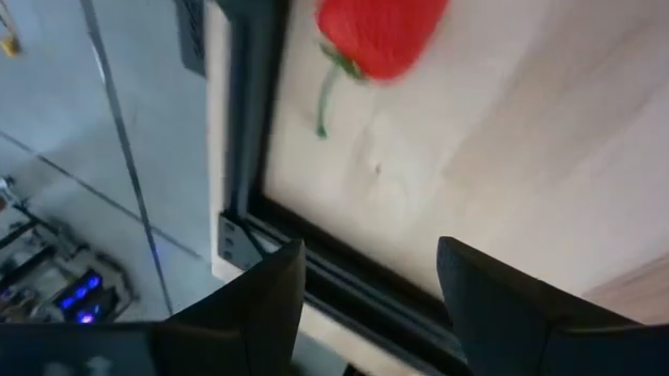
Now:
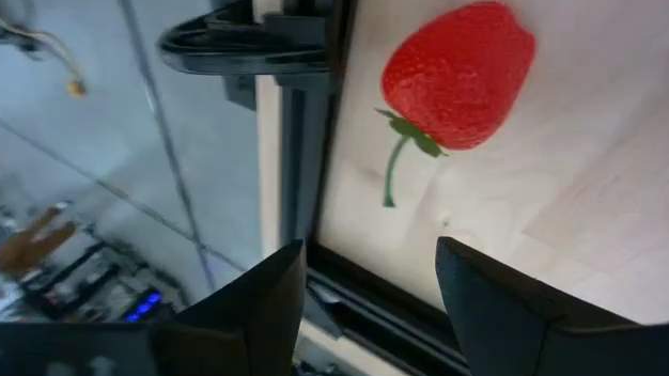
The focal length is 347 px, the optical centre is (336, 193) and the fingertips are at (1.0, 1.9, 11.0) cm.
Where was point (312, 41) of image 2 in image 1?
out of view
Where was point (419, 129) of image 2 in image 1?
[348, 57]
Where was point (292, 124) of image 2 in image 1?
[238, 58]
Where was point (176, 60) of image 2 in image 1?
out of view
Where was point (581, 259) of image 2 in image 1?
[485, 200]
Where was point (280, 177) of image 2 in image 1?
[225, 119]
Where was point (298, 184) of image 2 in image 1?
[243, 130]
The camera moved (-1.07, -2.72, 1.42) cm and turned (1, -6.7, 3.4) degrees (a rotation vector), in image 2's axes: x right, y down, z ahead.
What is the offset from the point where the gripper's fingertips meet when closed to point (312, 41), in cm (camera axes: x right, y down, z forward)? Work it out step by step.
In image 1: out of view, so can't triangulate
Depth ≈ 11.4 cm
Right of the camera = (x - centre x) · depth / focal length = (312 - 336) · 11.4 / 347 = -0.8 cm
Down from the camera = (y - centre y) · depth / focal length = (41 - 193) · 11.4 / 347 = -5.0 cm
Offset = (right, down, depth) - fingertips = (-0.8, -5.0, 11.4) - (1.0, 1.9, 11.0) = (-1.8, -6.9, 0.4) cm
Would closing now pinch that exact spot? no
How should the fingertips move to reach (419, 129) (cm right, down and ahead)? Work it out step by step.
In image 1: (348, 57)
Lens distortion: small
Corrected for the turn = (348, 57) rotated by (-1, 6.7, -3.4) degrees = (381, 61)
Parallax in y = 61 - 129 = -68 px
Pixels from centre = 61 - 193 = -132 px
Depth = (focal length · move down - pixels from centre · move ahead) / parallax = (347 · (-2.72) - (-132) · 1.42) / (-68) = (-943.84 - (-187.44)) / (-68) = -756.4 / (-68) = 11.1 cm
Right of the camera = (x - centre x) · depth / focal length = (419 - 336) · 11.1 / 347 = 2.7 cm
Down from the camera = (y - centre y) · depth / focal length = (129 - 193) · 11.1 / 347 = -2.0 cm
Offset = (right, down, depth) - fingertips = (2.7, -2.0, 11.1) - (1.0, 1.9, 11.0) = (1.7, -3.9, 0.1) cm
Would closing now pinch that exact spot? no
